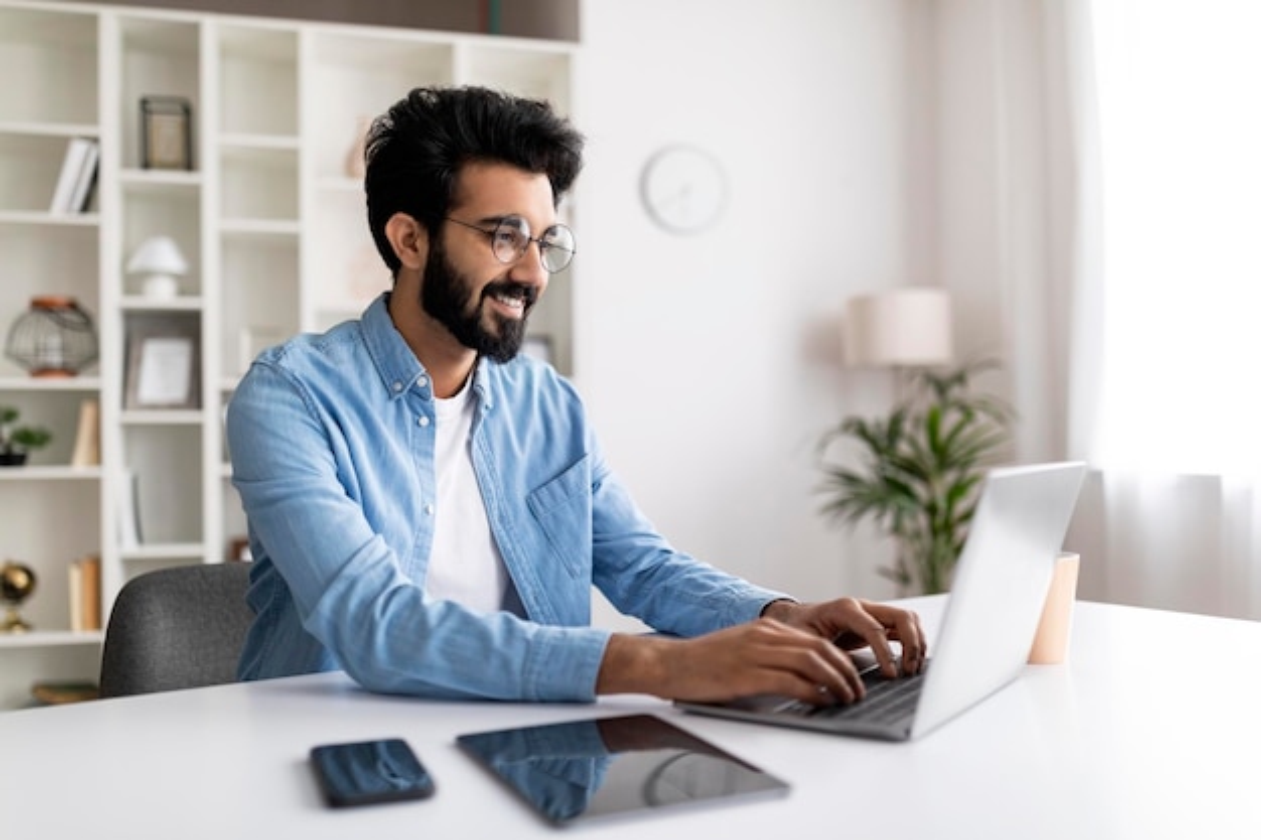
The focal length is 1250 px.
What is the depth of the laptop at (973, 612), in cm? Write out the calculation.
Edge pixels: (741, 721), (1084, 463)
True span ≈ 35.4 cm
Span in the image = sqrt((1084 - 741)^2 + (721 - 463)^2) = 429 px
Depth = focal length * true span / span in the image = 1250 * 35.4 / 429 = 103.1 cm
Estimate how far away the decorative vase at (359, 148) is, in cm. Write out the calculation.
Edge pixels: (364, 116), (352, 179)
True span ≈ 19.5 cm
Span in the image = sqrt((364 - 352)^2 + (179 - 116)^2) = 64 px
Depth = focal length * true span / span in the image = 1250 * 19.5 / 64 = 380.9 cm
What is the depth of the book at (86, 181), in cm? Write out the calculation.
Edge pixels: (97, 141), (74, 213)
True span ≈ 21.4 cm
Span in the image = sqrt((97 - 74)^2 + (213 - 141)^2) = 76 px
Depth = focal length * true span / span in the image = 1250 * 21.4 / 76 = 352.0 cm
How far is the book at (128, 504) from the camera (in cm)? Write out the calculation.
Edge pixels: (126, 469), (131, 548)
True span ≈ 22.5 cm
Span in the image = sqrt((131 - 126)^2 + (548 - 469)^2) = 79 px
Depth = focal length * true span / span in the image = 1250 * 22.5 / 79 = 356.0 cm
